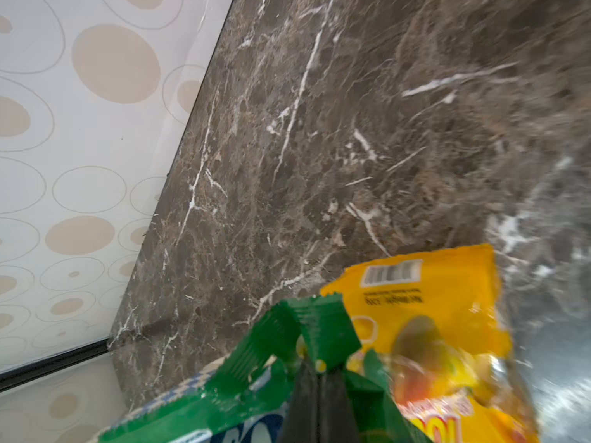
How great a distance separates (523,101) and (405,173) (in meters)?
0.097

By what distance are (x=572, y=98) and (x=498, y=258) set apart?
0.374 feet

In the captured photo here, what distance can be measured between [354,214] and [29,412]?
93.5 cm

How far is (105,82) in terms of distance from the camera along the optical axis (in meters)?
0.414

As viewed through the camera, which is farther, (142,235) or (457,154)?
(142,235)

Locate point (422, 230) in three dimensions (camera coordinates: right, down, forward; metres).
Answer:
(0.116, 0.007, 0.227)

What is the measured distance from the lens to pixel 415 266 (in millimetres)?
174

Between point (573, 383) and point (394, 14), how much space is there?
0.314 m

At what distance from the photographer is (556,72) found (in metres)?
0.164

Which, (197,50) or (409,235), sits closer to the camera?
(409,235)

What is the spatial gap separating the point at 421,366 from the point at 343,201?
159 millimetres

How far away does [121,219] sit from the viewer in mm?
593

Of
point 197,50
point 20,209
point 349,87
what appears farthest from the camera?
point 20,209

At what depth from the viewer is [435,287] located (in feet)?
0.526

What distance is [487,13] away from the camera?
188 mm

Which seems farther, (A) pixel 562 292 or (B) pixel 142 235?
(B) pixel 142 235

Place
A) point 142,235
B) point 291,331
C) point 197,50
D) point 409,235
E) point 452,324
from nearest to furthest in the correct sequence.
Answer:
point 291,331 → point 452,324 → point 409,235 → point 197,50 → point 142,235

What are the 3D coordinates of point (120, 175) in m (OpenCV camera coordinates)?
(-0.325, -0.081, 0.526)

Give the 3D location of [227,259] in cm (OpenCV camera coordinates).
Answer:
(-10.2, 5.6, 41.8)

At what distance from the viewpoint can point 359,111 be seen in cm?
26.3

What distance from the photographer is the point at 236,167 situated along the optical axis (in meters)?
0.394

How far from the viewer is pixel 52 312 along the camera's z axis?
2.175 ft

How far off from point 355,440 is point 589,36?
0.850ft
